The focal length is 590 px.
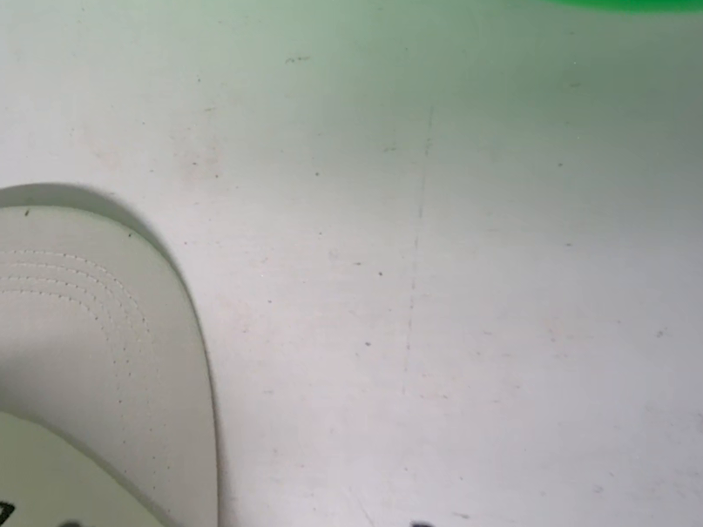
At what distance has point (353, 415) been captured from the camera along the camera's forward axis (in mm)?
211

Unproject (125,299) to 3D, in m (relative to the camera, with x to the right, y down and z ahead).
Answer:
(-0.090, 0.013, 0.222)

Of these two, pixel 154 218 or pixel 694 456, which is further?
pixel 154 218

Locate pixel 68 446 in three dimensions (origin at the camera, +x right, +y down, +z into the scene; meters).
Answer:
(-0.106, 0.064, 0.207)

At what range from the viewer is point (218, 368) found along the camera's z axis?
217mm

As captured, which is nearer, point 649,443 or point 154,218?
point 649,443

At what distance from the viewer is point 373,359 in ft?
0.69

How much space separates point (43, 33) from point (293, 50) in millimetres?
111

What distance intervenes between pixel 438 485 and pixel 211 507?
0.270 feet

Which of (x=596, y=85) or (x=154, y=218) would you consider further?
(x=154, y=218)

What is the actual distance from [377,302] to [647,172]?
8.8 centimetres

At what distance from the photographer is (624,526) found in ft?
0.66

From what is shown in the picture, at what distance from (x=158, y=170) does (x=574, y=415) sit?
0.16 m

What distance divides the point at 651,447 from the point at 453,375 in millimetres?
57

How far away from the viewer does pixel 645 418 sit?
198mm

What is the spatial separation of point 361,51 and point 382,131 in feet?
0.09

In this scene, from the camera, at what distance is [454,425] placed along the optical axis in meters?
0.21

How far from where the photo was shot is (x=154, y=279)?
21.9cm

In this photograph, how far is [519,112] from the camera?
199 mm

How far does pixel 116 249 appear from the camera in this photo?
22.1cm

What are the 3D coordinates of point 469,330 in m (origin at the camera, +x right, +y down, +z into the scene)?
(0.036, 0.019, 0.204)
